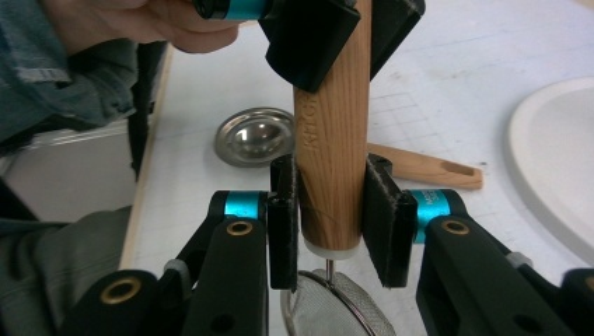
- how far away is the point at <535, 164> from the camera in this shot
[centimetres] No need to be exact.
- 21 centimetres
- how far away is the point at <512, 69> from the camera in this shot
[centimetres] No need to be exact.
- 30 centimetres
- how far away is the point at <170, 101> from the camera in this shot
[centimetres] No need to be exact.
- 32 centimetres
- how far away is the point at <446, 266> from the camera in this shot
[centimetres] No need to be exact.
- 6 centimetres
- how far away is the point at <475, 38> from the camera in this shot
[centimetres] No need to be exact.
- 34 centimetres
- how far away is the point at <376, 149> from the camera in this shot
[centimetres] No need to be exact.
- 22 centimetres
